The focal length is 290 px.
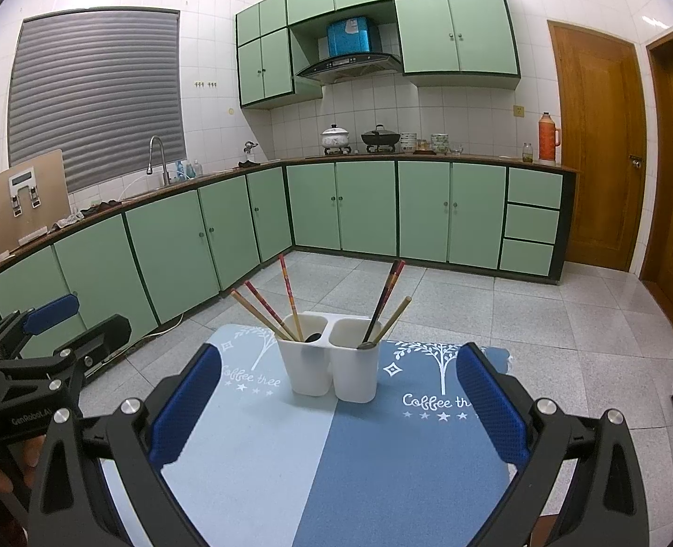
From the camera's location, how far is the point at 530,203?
1449 mm

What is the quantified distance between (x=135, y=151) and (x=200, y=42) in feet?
3.86

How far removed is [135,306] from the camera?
129.9 cm

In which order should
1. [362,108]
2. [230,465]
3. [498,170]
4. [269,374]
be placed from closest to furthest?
[230,465], [269,374], [498,170], [362,108]

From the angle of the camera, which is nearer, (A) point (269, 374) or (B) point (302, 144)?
(A) point (269, 374)

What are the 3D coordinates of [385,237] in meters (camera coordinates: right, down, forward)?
(0.359, -0.266, 2.075)

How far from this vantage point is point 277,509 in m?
0.27

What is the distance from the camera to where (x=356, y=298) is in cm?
173.5

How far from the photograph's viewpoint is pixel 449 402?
402 millimetres

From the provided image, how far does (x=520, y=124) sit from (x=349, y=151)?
1440 millimetres

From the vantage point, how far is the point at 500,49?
1.16 m

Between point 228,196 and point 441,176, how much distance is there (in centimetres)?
140.1

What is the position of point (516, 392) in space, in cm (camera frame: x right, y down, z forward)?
(6.1, 4.1, 7.8)

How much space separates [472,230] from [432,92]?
119.2 cm

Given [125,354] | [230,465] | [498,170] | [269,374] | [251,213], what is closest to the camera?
[230,465]

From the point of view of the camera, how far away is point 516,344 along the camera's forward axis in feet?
3.84

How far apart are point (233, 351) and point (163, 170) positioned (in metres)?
1.74

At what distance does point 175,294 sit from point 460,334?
160.2 centimetres

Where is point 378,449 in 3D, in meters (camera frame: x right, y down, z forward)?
(0.059, 0.247, 0.345)

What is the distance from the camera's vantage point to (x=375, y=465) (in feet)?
1.06

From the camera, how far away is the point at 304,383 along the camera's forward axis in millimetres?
434

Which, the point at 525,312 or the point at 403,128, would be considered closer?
the point at 525,312

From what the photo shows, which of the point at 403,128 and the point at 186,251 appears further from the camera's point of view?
the point at 403,128
